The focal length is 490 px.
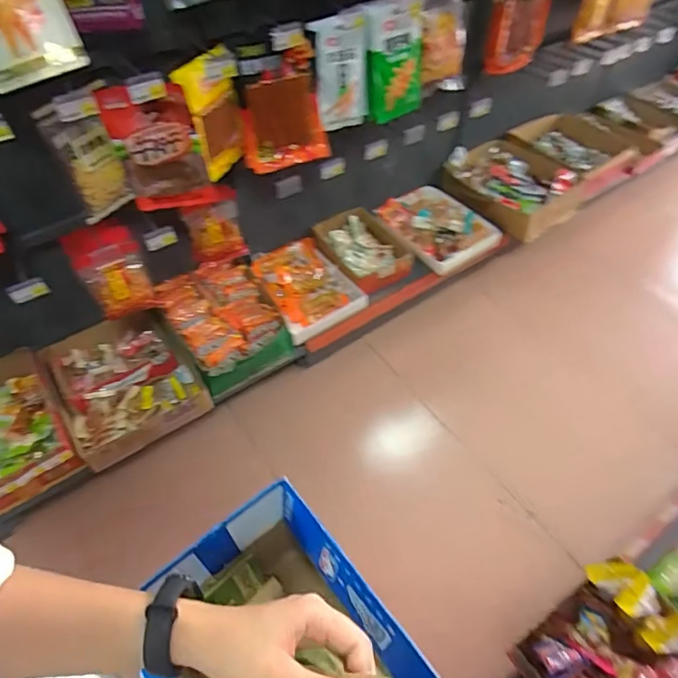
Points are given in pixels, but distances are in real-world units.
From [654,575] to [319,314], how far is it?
3.383ft

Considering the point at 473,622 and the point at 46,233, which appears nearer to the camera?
the point at 46,233

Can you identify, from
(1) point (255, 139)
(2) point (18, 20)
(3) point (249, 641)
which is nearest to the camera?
(3) point (249, 641)

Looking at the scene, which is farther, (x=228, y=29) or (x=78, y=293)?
(x=78, y=293)

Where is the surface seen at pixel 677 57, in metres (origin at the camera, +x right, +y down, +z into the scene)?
(1.550, -1.290, 2.218)

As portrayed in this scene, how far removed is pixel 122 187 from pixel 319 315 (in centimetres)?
62.0

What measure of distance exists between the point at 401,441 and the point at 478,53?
1526mm

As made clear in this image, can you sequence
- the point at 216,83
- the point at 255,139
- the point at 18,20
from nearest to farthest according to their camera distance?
the point at 18,20 → the point at 216,83 → the point at 255,139

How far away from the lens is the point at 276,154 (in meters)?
1.197

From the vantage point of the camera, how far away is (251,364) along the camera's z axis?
1.335m

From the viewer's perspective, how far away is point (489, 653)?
124.1 centimetres

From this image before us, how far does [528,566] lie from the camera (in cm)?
126.1

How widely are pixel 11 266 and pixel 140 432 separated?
0.493m

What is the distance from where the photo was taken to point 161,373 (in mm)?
1347

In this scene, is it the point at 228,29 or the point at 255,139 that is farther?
the point at 255,139

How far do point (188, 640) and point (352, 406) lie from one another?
1.922 meters

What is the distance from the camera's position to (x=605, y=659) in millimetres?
880

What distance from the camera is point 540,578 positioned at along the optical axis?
47.76 inches

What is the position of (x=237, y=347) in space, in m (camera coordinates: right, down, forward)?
(-0.265, 0.022, 1.286)

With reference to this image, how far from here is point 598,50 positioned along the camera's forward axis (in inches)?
64.54

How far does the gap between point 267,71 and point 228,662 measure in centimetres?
109.2

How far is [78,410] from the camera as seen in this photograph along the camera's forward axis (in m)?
1.259

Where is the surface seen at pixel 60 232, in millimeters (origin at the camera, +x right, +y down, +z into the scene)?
(-643, -247, 1145)
